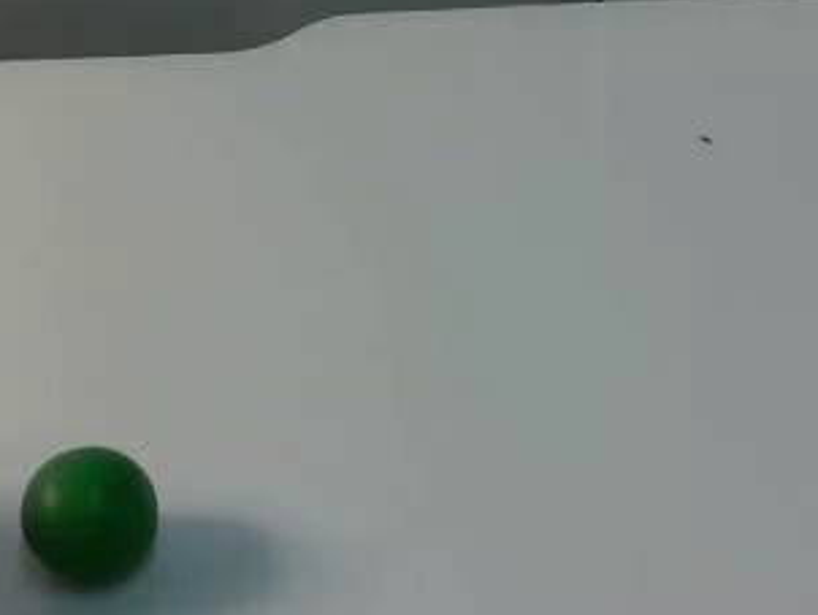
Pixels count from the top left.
The breadth of the ball is about 4.4 cm.
Along the camera's viewing axis, the ball is 52.0 cm out.
